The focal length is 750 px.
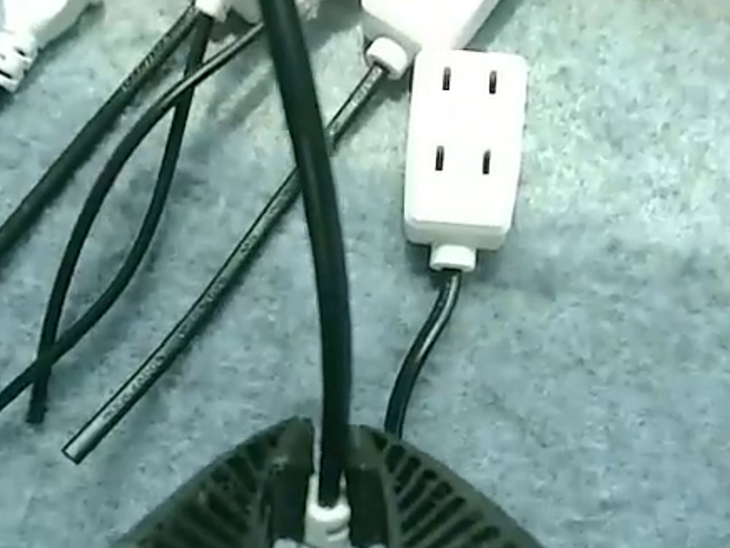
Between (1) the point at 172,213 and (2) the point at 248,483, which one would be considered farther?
(1) the point at 172,213

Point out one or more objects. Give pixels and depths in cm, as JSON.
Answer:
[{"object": "socket", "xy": [465, 144], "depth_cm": 19.1}]

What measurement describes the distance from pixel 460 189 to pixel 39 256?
0.371ft

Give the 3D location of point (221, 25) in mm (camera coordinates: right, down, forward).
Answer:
(-41, -71, 218)

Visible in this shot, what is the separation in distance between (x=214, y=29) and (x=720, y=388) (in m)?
0.171

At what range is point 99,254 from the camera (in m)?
0.205

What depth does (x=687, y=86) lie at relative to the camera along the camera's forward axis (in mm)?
217

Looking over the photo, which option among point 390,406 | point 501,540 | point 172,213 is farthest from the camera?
point 172,213

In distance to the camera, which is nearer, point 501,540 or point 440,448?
point 501,540

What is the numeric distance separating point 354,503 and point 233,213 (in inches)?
4.37

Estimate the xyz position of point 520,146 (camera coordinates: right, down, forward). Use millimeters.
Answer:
(40, -33, 192)

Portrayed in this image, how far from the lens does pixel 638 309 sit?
0.661 ft

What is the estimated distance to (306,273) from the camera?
0.203 m

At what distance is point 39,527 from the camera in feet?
0.620

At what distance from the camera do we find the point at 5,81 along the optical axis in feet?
0.688

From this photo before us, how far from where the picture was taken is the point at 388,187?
20.9 centimetres

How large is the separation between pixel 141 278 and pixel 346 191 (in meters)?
0.060

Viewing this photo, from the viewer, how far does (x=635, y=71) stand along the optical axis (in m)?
0.218
